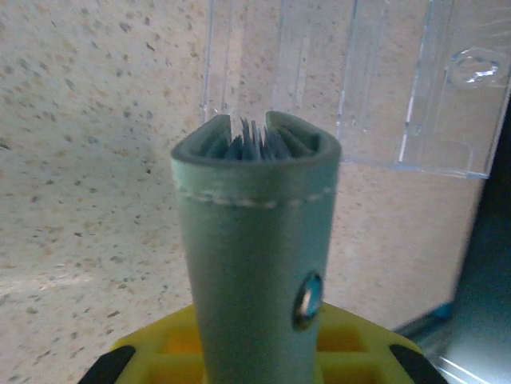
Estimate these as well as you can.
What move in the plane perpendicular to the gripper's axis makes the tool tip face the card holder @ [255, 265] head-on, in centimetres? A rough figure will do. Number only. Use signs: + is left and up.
(+0, +4)
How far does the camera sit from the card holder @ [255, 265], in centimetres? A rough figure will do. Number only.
5
